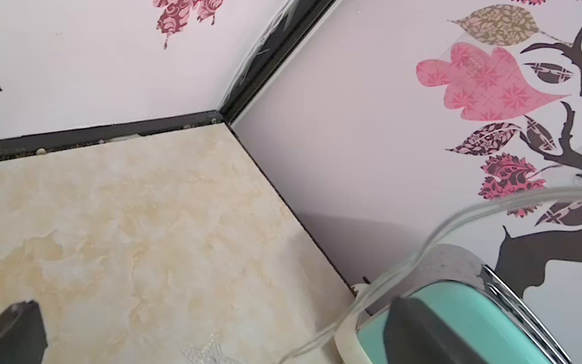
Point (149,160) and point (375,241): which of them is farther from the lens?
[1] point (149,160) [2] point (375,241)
[2] point (375,241)
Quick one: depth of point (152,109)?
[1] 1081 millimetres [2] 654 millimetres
[2] 654 millimetres
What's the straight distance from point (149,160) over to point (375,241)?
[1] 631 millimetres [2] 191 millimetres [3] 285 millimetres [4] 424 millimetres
[4] 424 millimetres
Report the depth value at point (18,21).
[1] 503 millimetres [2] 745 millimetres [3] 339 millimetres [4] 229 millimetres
[3] 339 millimetres
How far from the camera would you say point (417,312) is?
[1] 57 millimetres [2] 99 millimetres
[2] 99 millimetres
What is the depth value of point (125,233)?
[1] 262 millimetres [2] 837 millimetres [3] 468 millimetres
[3] 468 millimetres
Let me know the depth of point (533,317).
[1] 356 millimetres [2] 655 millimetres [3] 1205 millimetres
[2] 655 millimetres
